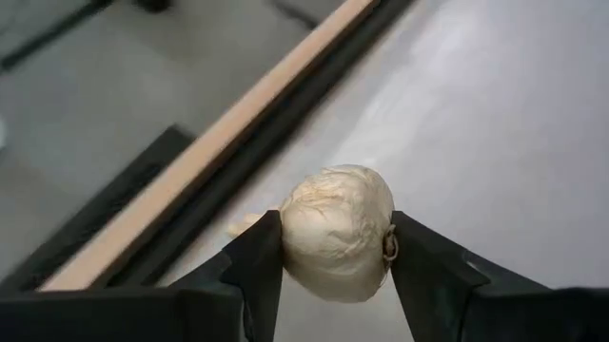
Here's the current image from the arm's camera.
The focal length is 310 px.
How far away does pixel [576, 74] sit from the point where this was shot? Answer: 24.4cm.
How far away does the whitish bulb @ [335, 231] sit from the point where this was shot? Answer: 9.1cm.
How far away does pixel [208, 181] sit from the point where this was shot? Answer: 17.3cm.
